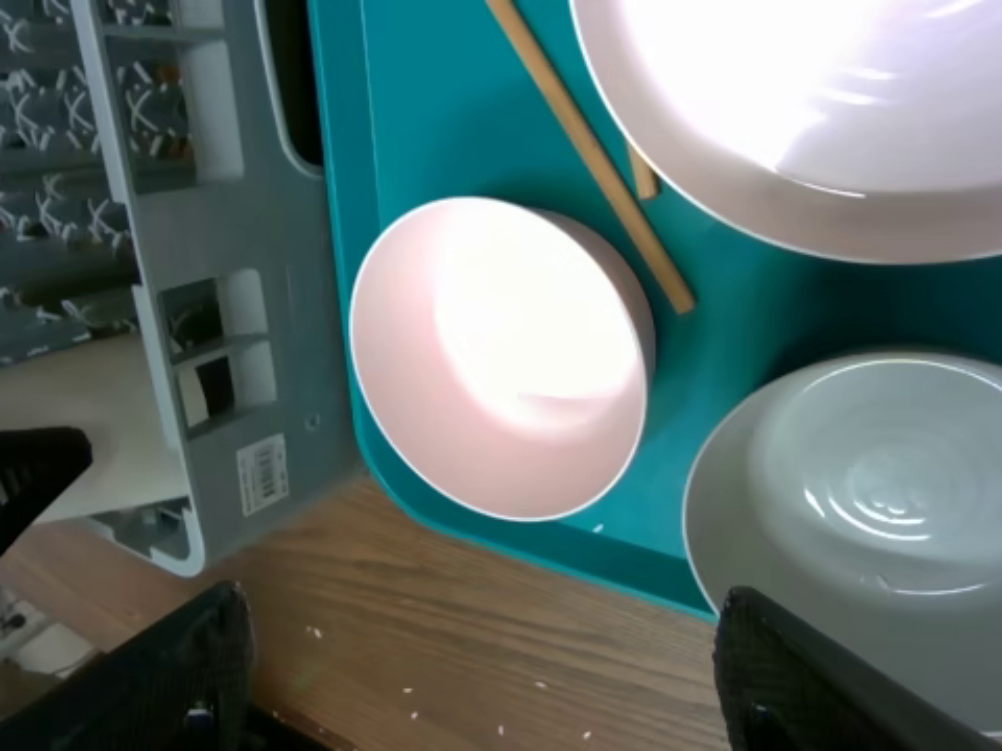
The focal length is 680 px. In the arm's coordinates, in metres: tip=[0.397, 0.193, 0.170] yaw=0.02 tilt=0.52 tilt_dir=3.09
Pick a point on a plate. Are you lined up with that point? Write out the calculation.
Plate: pixel (919, 491)
Going straight down, the gripper lands at: (731, 307)
Offset right in the picture ≈ 0.067 m
Offset up in the picture ≈ -0.051 m
Picture right, in the arm's axes = (cos(yaw), sin(yaw)) = (cos(0.02), sin(0.02)) = (1.000, 0.020)
Picture up, in the arm's axes = (-sin(yaw), cos(yaw)) = (-0.020, 1.000)
Move = offset right · picture right + offset up · picture up = 0.067 · (1.000, 0.020) + (-0.051) · (-0.020, 1.000) = (0.068, -0.050) m
Goal = tip + move = (0.397, 0.193) + (0.068, -0.050) = (0.465, 0.143) m
Distance to move = √(0.068² + (-0.050)²) = 0.084 m
Lined up (within 0.02 m)? 0.084 ≥ 0.02, so no
